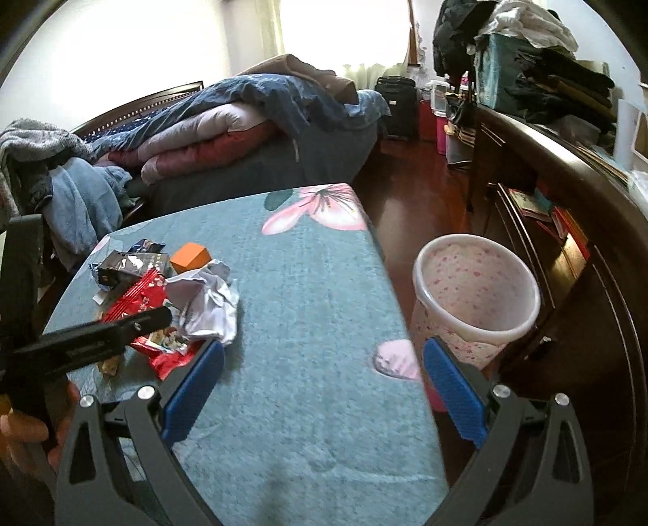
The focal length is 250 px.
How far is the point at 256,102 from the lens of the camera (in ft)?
1.602

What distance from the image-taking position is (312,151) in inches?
30.06

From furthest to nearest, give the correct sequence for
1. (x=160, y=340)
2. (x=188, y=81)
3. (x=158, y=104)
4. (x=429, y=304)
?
(x=188, y=81) → (x=158, y=104) → (x=429, y=304) → (x=160, y=340)

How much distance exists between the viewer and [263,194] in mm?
410

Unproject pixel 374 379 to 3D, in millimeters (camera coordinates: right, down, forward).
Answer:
(35, 78, 162)

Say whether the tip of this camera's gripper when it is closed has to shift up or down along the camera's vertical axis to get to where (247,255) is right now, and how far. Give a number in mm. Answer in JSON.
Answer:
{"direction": "up", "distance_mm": 52}

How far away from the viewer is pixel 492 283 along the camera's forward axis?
40.9 cm

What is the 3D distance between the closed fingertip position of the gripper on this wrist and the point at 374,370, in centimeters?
6.3

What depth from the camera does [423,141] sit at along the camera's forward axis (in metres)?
2.320

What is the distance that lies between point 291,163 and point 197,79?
2.828 meters

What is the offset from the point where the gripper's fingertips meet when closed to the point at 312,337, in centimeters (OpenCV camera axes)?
(-1.1, 1.8, 6.5)

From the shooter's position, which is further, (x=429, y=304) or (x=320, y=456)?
(x=429, y=304)

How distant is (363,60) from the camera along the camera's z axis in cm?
207.9

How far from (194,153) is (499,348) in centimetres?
82.2

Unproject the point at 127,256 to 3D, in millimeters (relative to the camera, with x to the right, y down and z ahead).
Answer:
(-245, -15, 237)

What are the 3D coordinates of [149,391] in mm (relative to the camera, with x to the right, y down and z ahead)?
(-58, 41, 60)

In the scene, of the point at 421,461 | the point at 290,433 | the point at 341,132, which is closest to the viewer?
the point at 421,461

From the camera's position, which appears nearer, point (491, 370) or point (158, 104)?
point (491, 370)

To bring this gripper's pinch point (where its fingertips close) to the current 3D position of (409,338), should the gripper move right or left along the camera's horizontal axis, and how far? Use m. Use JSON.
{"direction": "right", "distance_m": 0.065}

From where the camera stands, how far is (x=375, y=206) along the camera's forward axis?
1.365m

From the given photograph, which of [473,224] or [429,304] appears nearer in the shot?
[429,304]

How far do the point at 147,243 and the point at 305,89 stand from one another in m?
0.621

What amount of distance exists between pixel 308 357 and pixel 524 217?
734 millimetres

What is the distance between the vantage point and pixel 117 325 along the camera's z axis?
0.364 ft

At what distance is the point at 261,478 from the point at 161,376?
0.108 metres

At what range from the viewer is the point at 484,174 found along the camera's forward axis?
0.891 metres

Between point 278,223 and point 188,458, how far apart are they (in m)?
0.291
